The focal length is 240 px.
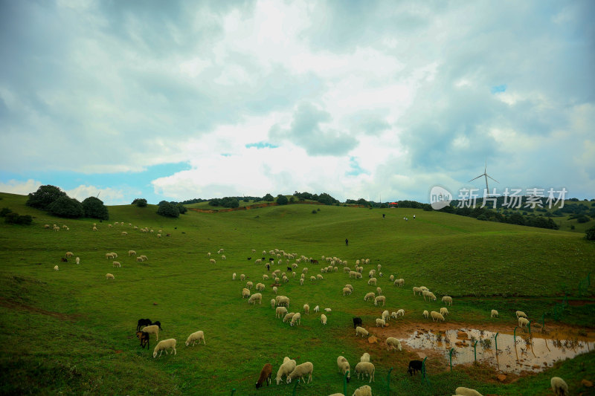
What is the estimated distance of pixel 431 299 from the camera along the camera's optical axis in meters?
24.9

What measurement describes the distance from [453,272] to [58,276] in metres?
44.9

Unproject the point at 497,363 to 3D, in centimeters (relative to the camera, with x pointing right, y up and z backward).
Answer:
(1183, -979, -1419)

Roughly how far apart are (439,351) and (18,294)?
29.6 metres

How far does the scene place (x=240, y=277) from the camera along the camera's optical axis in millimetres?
32000

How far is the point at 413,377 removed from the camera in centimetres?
1278

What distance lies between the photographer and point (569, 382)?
36.4 ft

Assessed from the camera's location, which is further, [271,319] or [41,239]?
[41,239]

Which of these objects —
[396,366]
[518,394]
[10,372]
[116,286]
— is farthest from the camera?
[116,286]

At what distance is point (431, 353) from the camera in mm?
15336

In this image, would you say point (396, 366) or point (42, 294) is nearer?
point (396, 366)

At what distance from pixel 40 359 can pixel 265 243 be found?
50977mm

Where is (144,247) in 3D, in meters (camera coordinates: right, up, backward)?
(-28.40, -9.12, -44.66)

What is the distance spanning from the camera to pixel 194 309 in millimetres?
21031

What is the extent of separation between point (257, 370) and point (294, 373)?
7.33 feet

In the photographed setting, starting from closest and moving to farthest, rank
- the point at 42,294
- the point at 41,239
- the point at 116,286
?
the point at 42,294 → the point at 116,286 → the point at 41,239

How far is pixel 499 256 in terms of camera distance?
3097cm

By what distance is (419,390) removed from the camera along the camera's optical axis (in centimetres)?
1182

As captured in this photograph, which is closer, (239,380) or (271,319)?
(239,380)

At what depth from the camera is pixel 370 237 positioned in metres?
60.8

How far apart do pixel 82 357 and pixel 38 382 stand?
282 centimetres

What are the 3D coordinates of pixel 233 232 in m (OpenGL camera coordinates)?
(-18.95, -10.42, -71.62)

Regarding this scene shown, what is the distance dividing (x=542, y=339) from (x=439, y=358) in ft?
29.6
